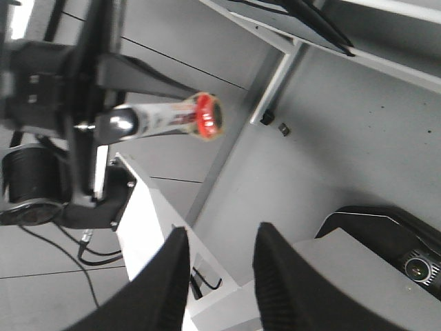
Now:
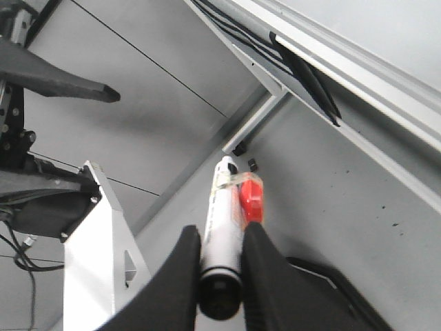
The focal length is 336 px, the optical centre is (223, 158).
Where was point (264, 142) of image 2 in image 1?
[290, 103]
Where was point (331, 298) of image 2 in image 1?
[395, 236]
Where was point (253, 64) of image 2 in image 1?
[257, 27]
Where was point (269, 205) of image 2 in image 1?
[310, 164]
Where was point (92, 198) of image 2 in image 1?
[129, 183]
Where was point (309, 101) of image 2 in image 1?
[319, 41]
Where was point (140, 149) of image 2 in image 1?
[172, 143]
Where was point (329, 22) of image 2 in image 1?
out of view
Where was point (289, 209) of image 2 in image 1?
[332, 161]
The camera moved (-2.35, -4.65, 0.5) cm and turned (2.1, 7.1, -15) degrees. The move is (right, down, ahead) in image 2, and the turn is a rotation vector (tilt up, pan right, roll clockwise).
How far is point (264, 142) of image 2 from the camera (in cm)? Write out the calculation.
In image 1: (290, 103)
Lens distortion: small
With the camera's turn undone = (290, 103) rotated by (-2.1, -7.1, 15) degrees = (258, 130)
Disparity in y = 130 - 142 = -12 px
Pixels from centre = 130 - 158 = -28 px
Depth = (focal length · move down - pixels from centre · move ahead) / disparity = (336 · (-4.65) - (-28) · 0.5) / (-12) = (-1562.4 - (-14)) / (-12) = -1548.4 / (-12) = 129.0 cm
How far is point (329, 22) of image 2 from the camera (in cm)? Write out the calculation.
In image 1: out of view, so can't triangulate
Estimated depth ≈ 25.6 cm
